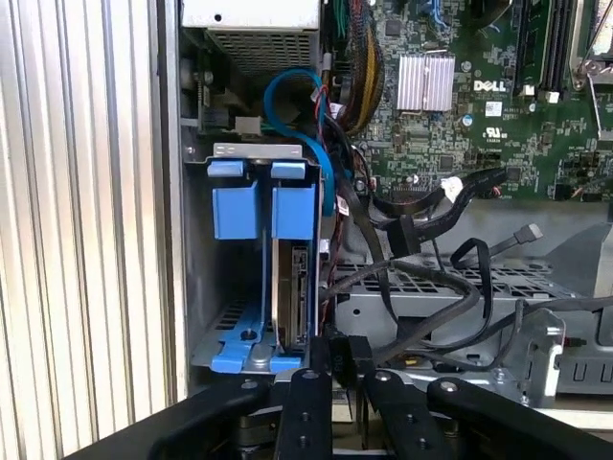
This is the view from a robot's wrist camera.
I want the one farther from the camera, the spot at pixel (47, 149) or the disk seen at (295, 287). the spot at pixel (47, 149)
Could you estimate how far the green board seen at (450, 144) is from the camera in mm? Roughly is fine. ~315 millimetres
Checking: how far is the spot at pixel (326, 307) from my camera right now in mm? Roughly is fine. ~266 millimetres
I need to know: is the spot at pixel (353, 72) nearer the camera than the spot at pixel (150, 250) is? yes
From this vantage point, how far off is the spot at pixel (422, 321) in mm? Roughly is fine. ~257 millimetres
